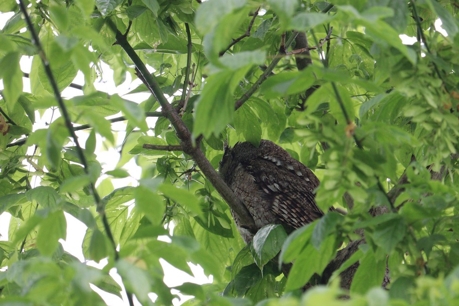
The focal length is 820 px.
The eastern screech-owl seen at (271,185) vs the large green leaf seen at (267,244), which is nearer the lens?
The large green leaf is nearer the lens.

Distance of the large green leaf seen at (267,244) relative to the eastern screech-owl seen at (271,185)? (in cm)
Around 24.2 cm.

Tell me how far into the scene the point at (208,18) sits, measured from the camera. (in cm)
Roughly 62.7 cm.

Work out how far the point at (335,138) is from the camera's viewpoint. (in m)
0.661 m from the camera.

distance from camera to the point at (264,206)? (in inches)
Close to 46.0 in.

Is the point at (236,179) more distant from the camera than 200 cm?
no

